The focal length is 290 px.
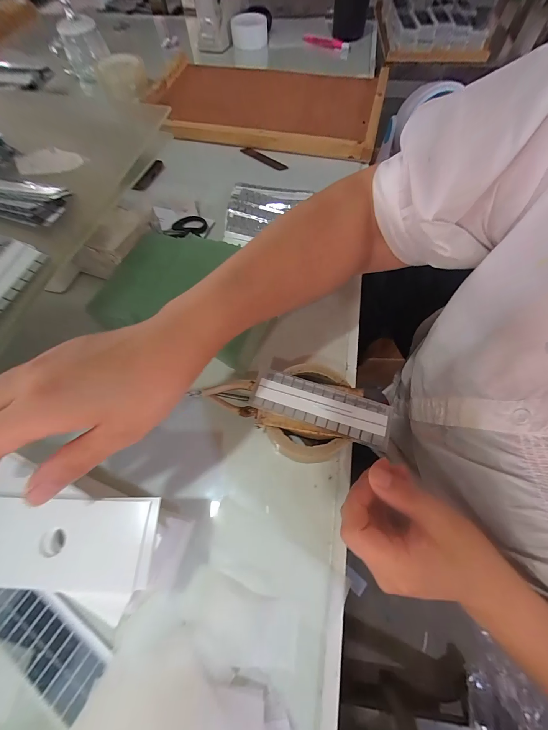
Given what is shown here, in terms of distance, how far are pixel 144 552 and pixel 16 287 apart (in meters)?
0.239

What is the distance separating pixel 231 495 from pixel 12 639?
0.664 ft

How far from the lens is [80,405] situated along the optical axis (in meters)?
0.152

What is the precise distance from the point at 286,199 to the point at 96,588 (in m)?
0.501

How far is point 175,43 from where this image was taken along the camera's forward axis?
757 mm

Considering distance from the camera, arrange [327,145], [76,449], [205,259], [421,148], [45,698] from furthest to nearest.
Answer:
[327,145] > [205,259] > [45,698] > [421,148] > [76,449]

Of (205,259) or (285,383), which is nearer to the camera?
(285,383)

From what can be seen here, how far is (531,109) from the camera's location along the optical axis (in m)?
0.168

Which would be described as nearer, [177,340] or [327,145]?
[177,340]

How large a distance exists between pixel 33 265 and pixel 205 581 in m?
0.319

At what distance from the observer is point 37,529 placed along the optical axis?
0.193 metres

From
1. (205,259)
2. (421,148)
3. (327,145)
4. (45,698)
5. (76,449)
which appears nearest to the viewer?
(76,449)

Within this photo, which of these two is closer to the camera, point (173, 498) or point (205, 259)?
point (173, 498)

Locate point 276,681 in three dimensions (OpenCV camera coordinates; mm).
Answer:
(2, 248, 224)

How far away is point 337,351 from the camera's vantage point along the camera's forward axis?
349mm

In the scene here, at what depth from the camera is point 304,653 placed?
22.8 cm

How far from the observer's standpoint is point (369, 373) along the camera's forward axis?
106.0 centimetres

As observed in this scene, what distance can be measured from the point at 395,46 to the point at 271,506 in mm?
1343

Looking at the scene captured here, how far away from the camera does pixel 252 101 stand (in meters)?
0.608

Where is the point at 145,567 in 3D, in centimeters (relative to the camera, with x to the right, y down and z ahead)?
(-8.3, 13.1, 18.5)

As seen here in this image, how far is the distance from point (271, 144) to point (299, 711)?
0.737 metres

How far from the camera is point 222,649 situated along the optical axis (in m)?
0.225

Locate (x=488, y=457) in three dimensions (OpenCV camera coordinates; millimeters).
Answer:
(174, 75, 233)
